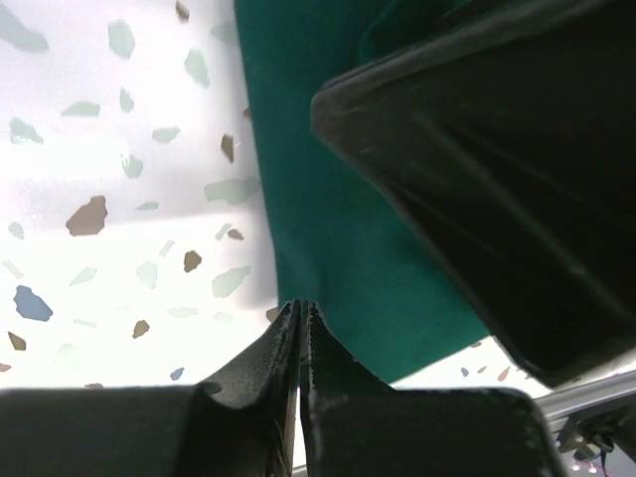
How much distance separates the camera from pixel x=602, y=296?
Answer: 64 millimetres.
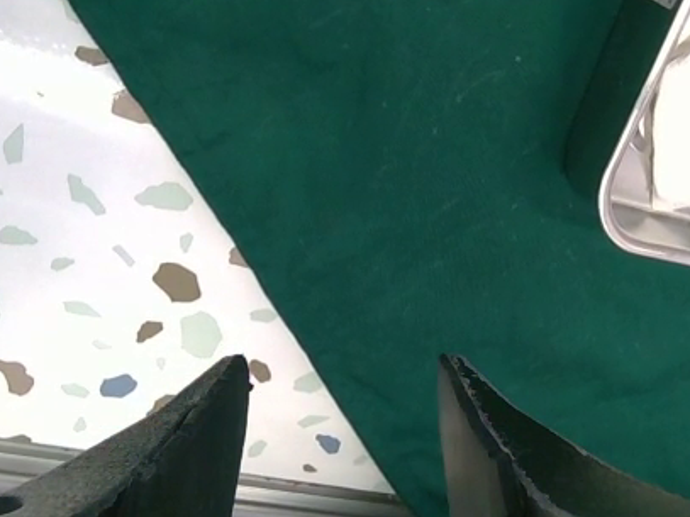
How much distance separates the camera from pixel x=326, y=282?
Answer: 284 millimetres.
